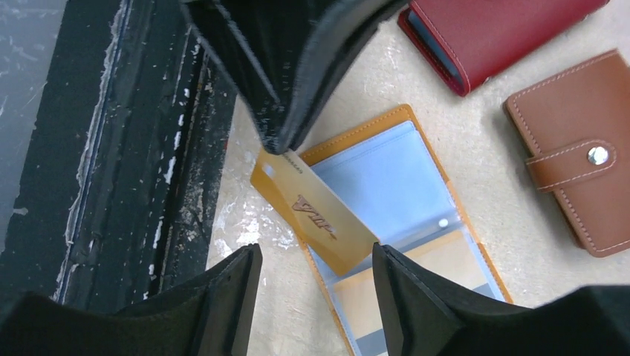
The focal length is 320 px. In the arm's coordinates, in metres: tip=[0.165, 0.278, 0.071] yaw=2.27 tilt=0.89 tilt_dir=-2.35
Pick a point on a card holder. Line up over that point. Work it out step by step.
Card holder: at (371, 124)
Where the gripper would land: (323, 254)
Offset right in the picture ≈ 0.031 m
Offset up in the picture ≈ 0.081 m
Picture right, in the arm's axes = (cos(yaw), sin(yaw)) = (cos(2.27), sin(2.27)) = (-0.644, 0.765)
Picture up, in the arm's axes = (-sin(yaw), cos(yaw)) = (-0.765, -0.644)
Move = offset right × picture right + offset up × picture up = 0.031 × (-0.644, 0.765) + 0.081 × (-0.765, -0.644) = (-0.082, -0.028) m
New position = tip + move = (0.165, 0.278) + (-0.082, -0.028) = (0.083, 0.250) m
Distance to move = √((-0.082)² + (-0.028)²) = 0.087 m
Lined up before the move (within 0.02 m)? 0.087 ≥ 0.02, so no
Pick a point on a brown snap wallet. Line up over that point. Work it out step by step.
Brown snap wallet: at (579, 148)
Where the gripper would land: (323, 254)
Offset right in the picture ≈ 0.146 m
Offset up in the picture ≈ 0.057 m
Picture right, in the arm's axes = (cos(yaw), sin(yaw)) = (cos(2.27), sin(2.27)) = (-0.644, 0.765)
Picture up, in the arm's axes = (-sin(yaw), cos(yaw)) = (-0.765, -0.644)
Move = offset right × picture right + offset up × picture up = 0.146 × (-0.644, 0.765) + 0.057 × (-0.765, -0.644) = (-0.138, 0.075) m
New position = tip + move = (0.165, 0.278) + (-0.138, 0.075) = (0.027, 0.353) m
Distance to move = √((-0.138)² + 0.075²) = 0.157 m
Lined up before the move (within 0.02 m)? 0.157 ≥ 0.02, so no
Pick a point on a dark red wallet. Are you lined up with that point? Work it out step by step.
Dark red wallet: at (490, 30)
Where the gripper would land: (323, 254)
Offset right in the picture ≈ 0.104 m
Offset up in the picture ≈ 0.132 m
Picture right, in the arm's axes = (cos(yaw), sin(yaw)) = (cos(2.27), sin(2.27)) = (-0.644, 0.765)
Picture up, in the arm's axes = (-sin(yaw), cos(yaw)) = (-0.765, -0.644)
Move = offset right × picture right + offset up × picture up = 0.104 × (-0.644, 0.765) + 0.132 × (-0.765, -0.644) = (-0.168, -0.005) m
New position = tip + move = (0.165, 0.278) + (-0.168, -0.005) = (-0.003, 0.273) m
Distance to move = √((-0.168)² + (-0.005)²) = 0.168 m
Lined up (within 0.02 m)? 0.168 ≥ 0.02, so no
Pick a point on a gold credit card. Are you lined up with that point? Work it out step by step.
Gold credit card: at (316, 215)
Where the gripper would land: (323, 254)
Offset right in the picture ≈ -0.003 m
Offset up in the picture ≈ 0.021 m
Picture right, in the arm's axes = (cos(yaw), sin(yaw)) = (cos(2.27), sin(2.27)) = (-0.644, 0.765)
Picture up, in the arm's axes = (-sin(yaw), cos(yaw)) = (-0.765, -0.644)
Move = offset right × picture right + offset up × picture up = -0.003 × (-0.644, 0.765) + 0.021 × (-0.765, -0.644) = (-0.014, -0.016) m
New position = tip + move = (0.165, 0.278) + (-0.014, -0.016) = (0.151, 0.262) m
Distance to move = √((-0.014)² + (-0.016)²) = 0.021 m
Lined up (within 0.02 m)? 0.021 ≥ 0.02, so no
